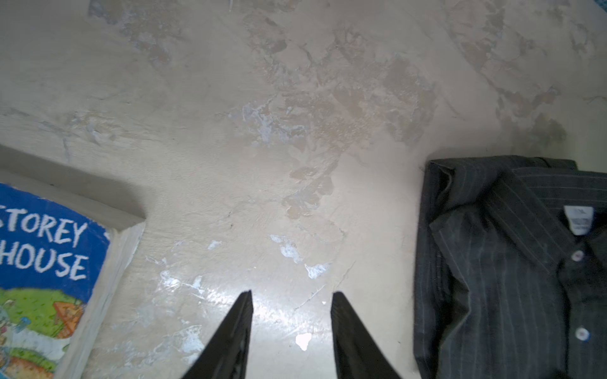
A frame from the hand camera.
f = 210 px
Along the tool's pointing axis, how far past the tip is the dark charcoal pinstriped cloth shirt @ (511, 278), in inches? 3.8
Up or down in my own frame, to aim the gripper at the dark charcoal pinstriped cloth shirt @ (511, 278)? down
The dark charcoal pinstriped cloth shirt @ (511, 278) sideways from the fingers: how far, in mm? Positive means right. 239
